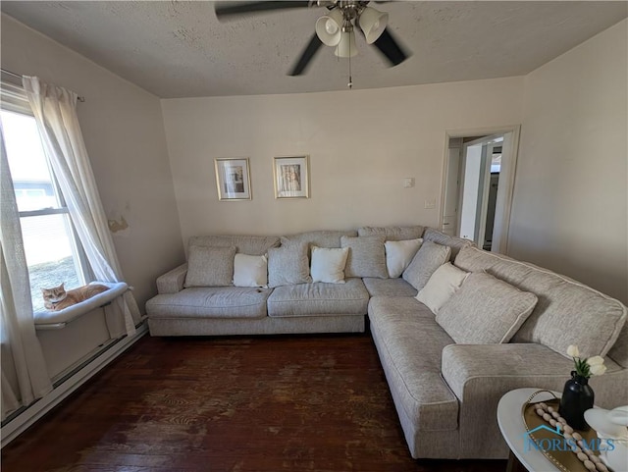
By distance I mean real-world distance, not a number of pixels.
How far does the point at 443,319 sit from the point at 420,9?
205cm

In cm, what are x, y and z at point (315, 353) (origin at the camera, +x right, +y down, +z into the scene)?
(1, 105, 211)

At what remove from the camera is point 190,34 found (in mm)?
1717

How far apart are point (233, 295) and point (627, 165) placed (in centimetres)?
336

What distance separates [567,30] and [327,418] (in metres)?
3.35

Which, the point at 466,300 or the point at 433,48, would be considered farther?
the point at 433,48

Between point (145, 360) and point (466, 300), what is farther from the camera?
point (145, 360)

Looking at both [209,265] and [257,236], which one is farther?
[257,236]

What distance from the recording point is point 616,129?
1.82 metres

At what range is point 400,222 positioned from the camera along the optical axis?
10.2 feet

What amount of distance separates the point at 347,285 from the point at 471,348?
4.26 feet

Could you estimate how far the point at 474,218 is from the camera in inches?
173

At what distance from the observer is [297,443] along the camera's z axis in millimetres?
1372

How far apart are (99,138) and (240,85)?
56.7 inches

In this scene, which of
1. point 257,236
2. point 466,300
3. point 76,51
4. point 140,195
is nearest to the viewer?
point 466,300

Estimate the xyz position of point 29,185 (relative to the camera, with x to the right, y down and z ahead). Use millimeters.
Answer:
(-1998, -352, 1665)

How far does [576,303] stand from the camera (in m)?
1.16

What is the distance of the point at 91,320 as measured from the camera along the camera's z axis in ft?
6.53

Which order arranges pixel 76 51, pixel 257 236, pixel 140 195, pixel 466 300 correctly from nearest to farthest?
pixel 466 300 → pixel 76 51 → pixel 140 195 → pixel 257 236

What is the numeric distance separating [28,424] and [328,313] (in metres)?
2.15

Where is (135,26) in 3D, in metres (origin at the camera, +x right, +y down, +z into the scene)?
(-1.21, -1.43, 1.61)

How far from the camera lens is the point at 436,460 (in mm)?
1256

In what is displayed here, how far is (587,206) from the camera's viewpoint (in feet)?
6.72
